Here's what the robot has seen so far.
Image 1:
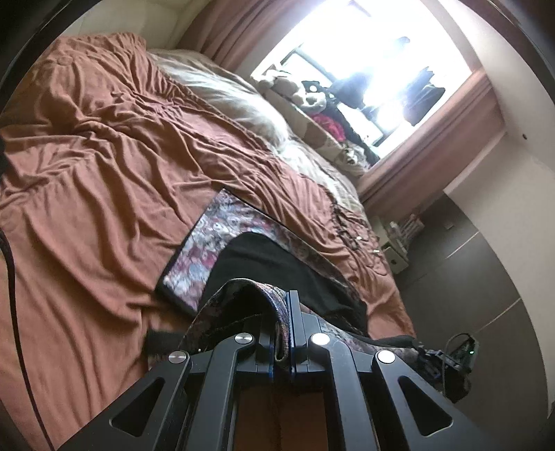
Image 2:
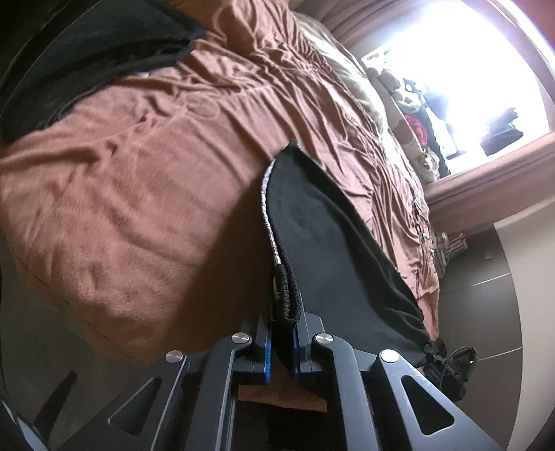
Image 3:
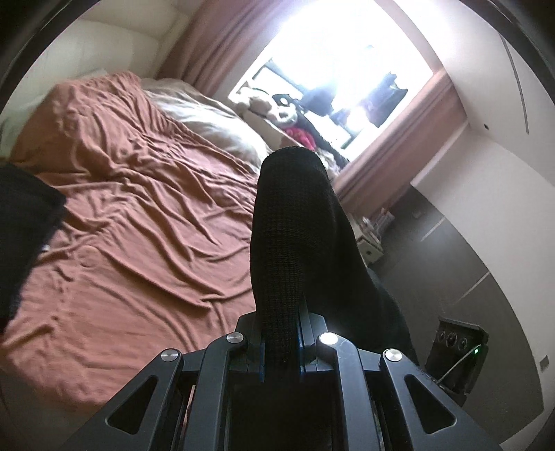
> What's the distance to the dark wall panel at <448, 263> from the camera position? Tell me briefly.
1.39 metres or so.
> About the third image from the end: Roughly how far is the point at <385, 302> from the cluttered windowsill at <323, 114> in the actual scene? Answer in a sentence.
The distance is about 1.41 metres.
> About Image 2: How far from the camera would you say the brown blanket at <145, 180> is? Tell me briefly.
Close to 0.16 metres.
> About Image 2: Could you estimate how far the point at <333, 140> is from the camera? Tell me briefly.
About 0.48 metres.
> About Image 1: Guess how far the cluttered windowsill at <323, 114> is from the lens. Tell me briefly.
1.43 metres.
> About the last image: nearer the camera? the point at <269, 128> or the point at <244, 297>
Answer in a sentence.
The closer one is the point at <244, 297>.
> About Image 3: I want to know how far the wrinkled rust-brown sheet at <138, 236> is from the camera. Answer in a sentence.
The depth is 0.39 metres.
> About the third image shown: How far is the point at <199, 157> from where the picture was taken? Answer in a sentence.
That's 0.77 metres.
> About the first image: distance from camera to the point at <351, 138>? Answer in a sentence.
The camera is 1.57 metres from the point at <351, 138>.
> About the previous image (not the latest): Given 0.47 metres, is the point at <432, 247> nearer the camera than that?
No
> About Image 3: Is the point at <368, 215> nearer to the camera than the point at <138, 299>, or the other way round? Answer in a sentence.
It looks like the point at <138, 299> is nearer.
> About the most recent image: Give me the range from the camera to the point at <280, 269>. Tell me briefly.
About 0.10 metres from the camera.
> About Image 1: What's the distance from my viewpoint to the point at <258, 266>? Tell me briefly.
0.41 metres, roughly.
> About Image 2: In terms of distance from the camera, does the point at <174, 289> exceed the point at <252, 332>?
Yes
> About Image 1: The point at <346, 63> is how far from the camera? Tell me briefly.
Roughly 1.45 metres from the viewpoint.
